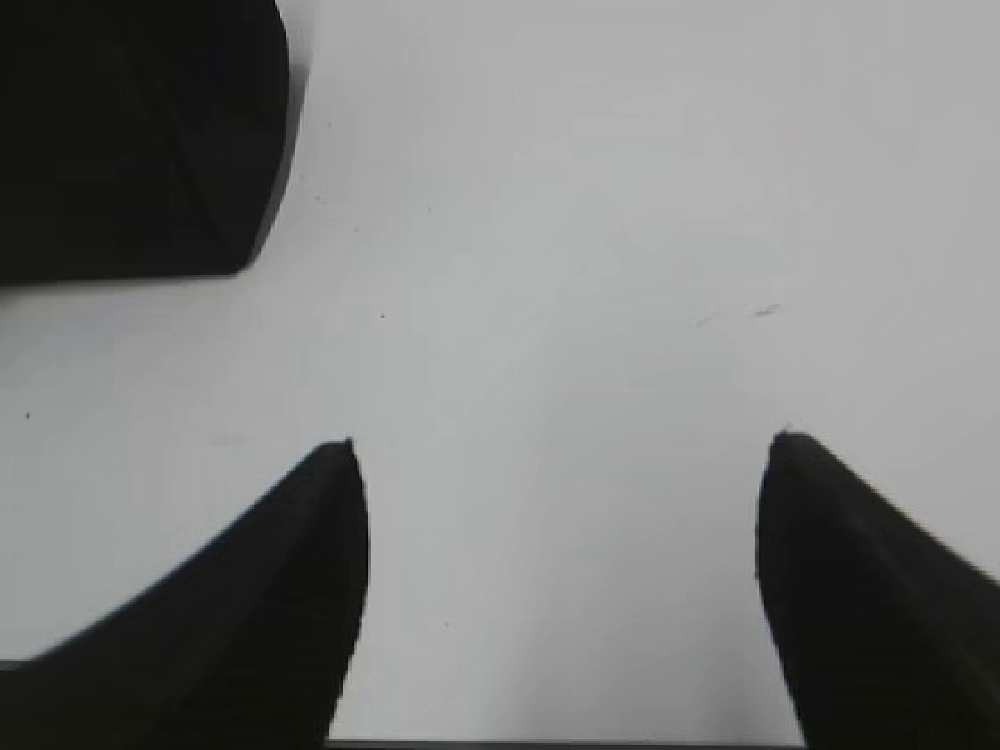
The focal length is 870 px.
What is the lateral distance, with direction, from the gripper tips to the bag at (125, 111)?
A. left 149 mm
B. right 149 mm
A.
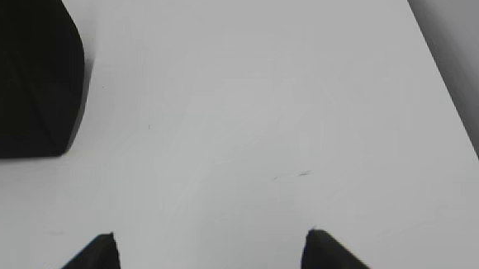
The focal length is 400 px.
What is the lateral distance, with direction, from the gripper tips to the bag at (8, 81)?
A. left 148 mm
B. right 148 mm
A.
